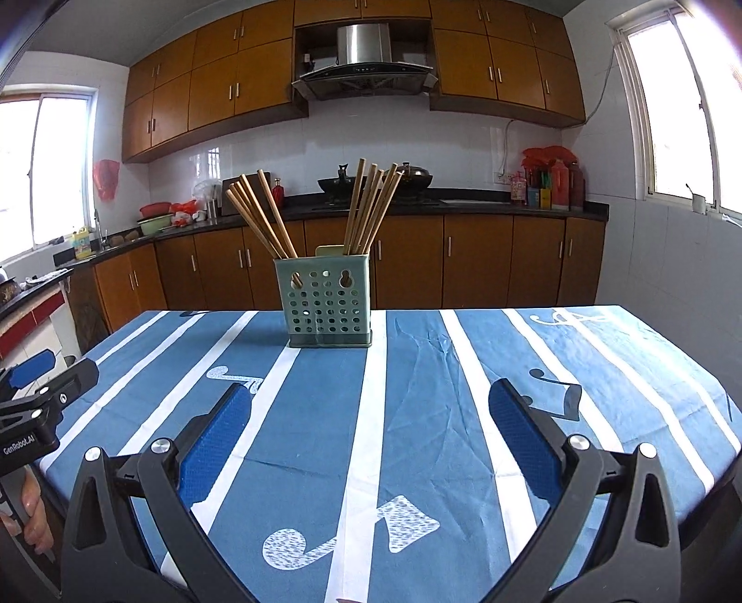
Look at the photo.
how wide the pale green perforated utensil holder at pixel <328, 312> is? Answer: 129 mm
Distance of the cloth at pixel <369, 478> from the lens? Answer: 218 mm
